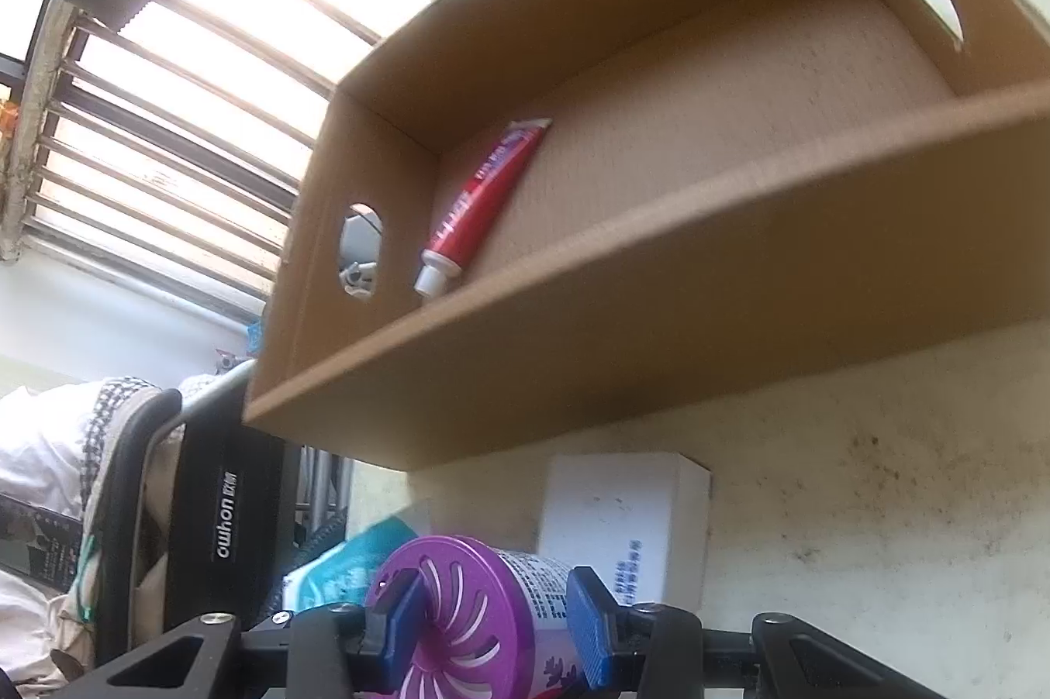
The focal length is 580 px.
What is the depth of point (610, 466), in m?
0.210
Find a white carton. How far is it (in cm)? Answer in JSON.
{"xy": [623, 527], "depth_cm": 19.9}
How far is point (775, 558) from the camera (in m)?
0.192
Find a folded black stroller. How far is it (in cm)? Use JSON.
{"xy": [220, 527], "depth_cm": 50.6}
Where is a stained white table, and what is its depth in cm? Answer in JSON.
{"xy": [926, 535], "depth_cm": 15.4}
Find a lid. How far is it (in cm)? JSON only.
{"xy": [450, 655], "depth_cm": 12.0}
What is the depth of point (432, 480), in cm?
32.9
